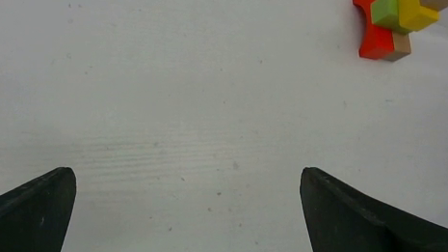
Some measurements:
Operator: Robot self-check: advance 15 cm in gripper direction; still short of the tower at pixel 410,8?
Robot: yes
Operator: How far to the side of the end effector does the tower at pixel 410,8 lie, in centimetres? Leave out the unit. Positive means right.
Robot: +21.6
